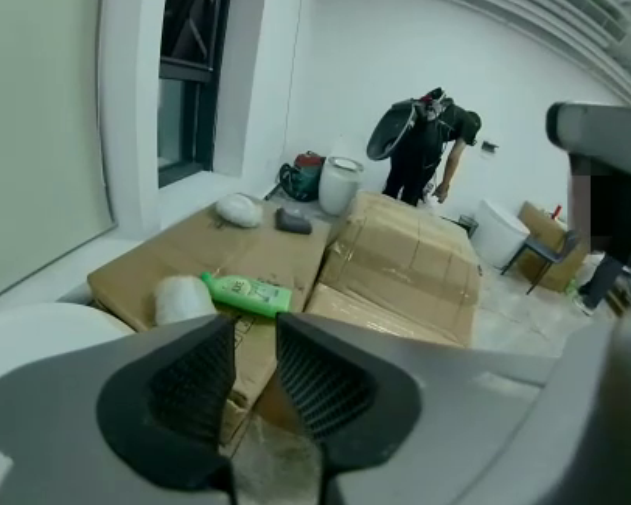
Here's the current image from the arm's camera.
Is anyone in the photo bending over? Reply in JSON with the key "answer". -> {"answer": "yes"}
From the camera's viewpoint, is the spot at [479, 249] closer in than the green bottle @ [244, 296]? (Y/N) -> N
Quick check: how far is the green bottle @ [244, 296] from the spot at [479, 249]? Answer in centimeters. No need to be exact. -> 286 cm
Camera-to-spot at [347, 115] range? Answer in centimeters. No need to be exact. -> 236 cm
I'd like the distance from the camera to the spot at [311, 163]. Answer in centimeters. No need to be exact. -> 247 cm
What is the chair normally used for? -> It is normally used for sitting on.
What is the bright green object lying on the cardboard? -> A plastic bottle
